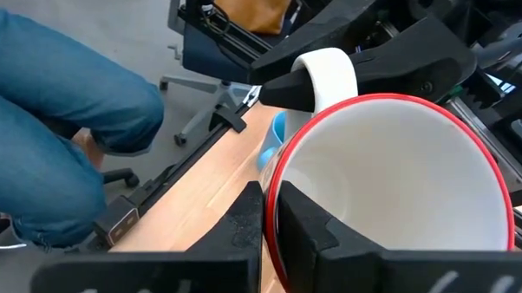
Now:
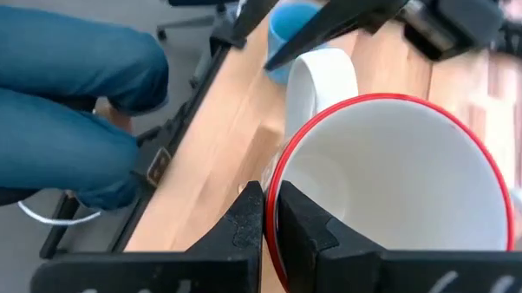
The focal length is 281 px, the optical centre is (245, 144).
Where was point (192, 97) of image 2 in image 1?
[179, 163]
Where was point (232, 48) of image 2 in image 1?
[231, 130]
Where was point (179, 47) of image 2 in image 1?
[178, 103]
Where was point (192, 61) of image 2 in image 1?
[186, 118]
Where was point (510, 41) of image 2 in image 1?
hidden
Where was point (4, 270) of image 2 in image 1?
out of view
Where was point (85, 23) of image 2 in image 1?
[100, 58]
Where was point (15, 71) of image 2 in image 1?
[11, 78]
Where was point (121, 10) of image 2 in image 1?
[134, 53]
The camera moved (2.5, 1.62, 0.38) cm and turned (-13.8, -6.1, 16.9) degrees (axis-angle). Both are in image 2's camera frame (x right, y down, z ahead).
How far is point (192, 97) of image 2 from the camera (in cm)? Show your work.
Match in image 1: (179, 163)
Lens distortion: small
Without the rotation = (179, 163) rotated by (13.8, 6.1, -16.9) degrees = (208, 110)
Disparity in x = 208 - 192 = 16 px
Pixels from centre = 208 - 245 = -37 px
Depth = (focal length * move right - pixels from centre * move ahead) / disparity = (281 * 2.5 - (-37) * 0.38) / 16 = (702.5 - (-14.06)) / 16 = 716.56 / 16 = 44.8 cm
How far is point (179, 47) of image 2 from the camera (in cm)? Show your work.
Match in image 1: (178, 103)
Lens distortion: small
Without the rotation = (178, 103) rotated by (13.8, 6.1, -16.9) degrees = (186, 51)
Disparity in x = 186 - 179 = 7 px, too small to triangulate
Estimated depth ~ 149.7 cm
